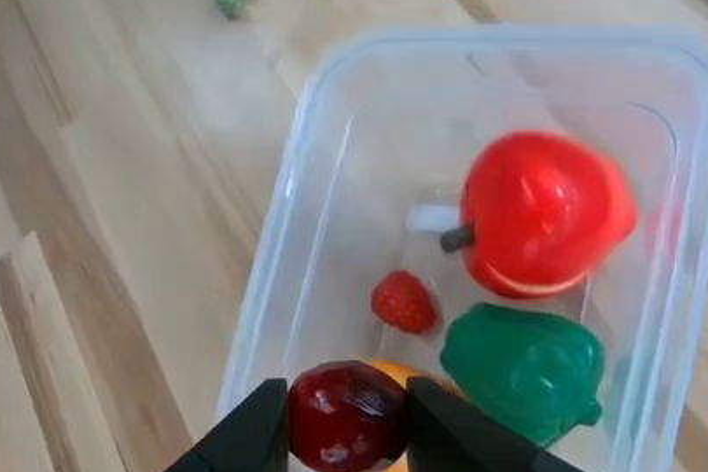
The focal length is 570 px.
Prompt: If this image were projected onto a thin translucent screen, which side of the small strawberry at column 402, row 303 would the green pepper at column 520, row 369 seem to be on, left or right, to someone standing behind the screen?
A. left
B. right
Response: A

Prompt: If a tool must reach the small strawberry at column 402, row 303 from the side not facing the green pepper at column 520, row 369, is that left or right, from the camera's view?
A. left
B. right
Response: A

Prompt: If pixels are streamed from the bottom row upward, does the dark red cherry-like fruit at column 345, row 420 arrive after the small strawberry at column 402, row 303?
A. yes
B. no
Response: B

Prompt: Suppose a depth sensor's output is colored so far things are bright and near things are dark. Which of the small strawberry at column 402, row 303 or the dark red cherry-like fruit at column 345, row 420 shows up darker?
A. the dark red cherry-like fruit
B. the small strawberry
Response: A

